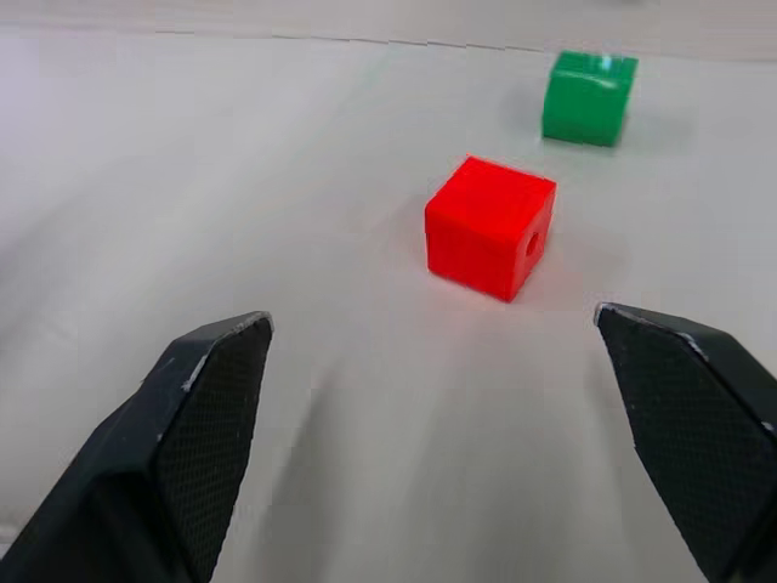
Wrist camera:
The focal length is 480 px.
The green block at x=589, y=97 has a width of 0.030m.
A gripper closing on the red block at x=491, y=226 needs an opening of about 0.040m.
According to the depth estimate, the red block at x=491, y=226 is 0.134m from the camera.
